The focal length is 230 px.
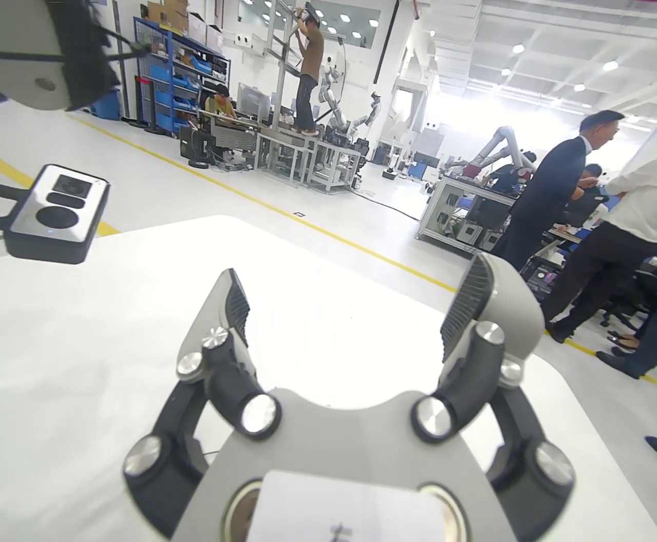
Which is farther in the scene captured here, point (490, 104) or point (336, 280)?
point (490, 104)

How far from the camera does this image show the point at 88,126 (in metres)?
3.48

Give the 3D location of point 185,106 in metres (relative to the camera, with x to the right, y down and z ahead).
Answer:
(-2.886, -2.607, 4.049)

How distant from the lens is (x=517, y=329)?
7.9cm

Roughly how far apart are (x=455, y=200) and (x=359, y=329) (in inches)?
122.27

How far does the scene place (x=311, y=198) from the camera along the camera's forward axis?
3.61 m

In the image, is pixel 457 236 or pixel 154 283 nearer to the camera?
pixel 154 283

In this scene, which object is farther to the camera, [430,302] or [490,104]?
[490,104]

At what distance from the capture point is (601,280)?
1.71m

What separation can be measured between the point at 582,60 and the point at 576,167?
16.247ft

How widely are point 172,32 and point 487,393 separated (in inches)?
220.53

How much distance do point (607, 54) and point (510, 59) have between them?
64.34 inches

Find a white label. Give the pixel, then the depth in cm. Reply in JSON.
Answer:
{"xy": [349, 513], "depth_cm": 4.1}

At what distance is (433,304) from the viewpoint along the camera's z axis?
77.38 inches

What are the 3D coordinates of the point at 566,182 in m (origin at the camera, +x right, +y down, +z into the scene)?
(1.635, -0.529, 1.713)

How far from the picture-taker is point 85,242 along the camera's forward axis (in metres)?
0.16

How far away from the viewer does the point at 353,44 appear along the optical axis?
205.52 inches

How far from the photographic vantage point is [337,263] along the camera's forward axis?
6.968 feet
